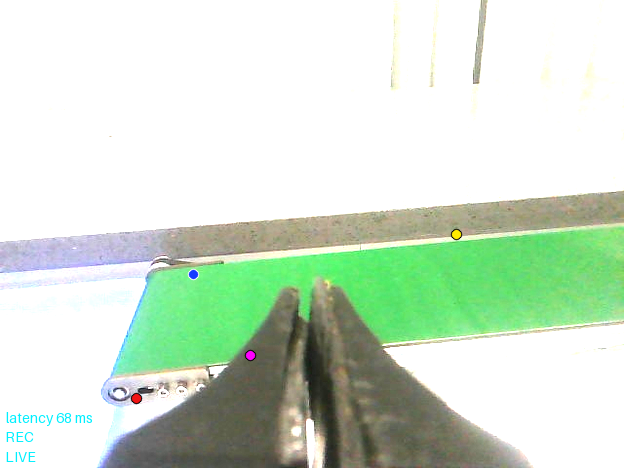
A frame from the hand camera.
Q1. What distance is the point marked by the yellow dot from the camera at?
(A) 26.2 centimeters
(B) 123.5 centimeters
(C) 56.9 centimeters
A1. (C) 56.9 centimeters

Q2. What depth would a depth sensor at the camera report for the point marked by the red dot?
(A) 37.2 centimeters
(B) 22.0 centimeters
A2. (A) 37.2 centimeters

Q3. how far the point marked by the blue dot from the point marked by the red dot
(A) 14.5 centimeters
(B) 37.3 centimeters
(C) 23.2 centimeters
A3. (A) 14.5 centimeters

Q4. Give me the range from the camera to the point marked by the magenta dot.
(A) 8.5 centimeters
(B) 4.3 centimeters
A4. (A) 8.5 centimeters

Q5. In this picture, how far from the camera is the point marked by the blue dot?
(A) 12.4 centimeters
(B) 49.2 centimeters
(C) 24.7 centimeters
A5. (B) 49.2 centimeters

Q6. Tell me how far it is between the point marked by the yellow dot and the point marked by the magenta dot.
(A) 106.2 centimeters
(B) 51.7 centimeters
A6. (B) 51.7 centimeters

